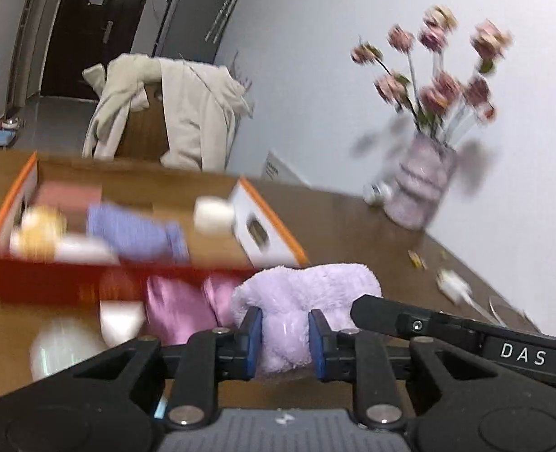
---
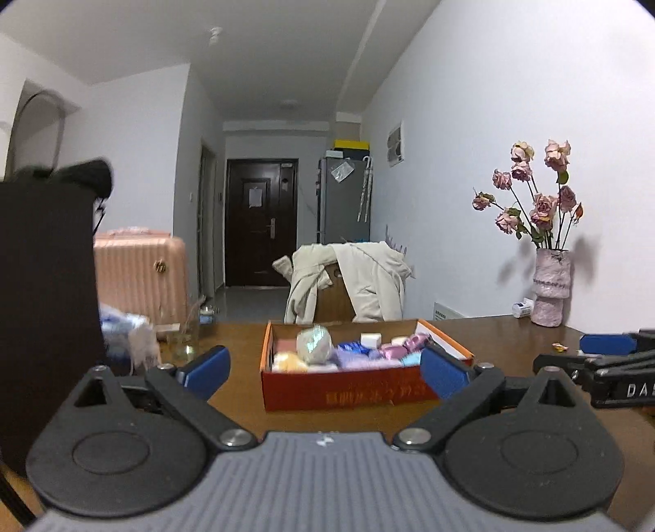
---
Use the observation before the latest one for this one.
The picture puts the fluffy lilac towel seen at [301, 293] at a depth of 15.4 cm.
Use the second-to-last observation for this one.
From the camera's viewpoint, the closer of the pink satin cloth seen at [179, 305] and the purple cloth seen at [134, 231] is the pink satin cloth.
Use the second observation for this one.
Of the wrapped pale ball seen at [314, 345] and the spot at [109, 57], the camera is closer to the wrapped pale ball seen at [314, 345].
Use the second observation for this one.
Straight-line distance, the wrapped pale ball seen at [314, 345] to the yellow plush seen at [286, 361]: 5.0 cm.
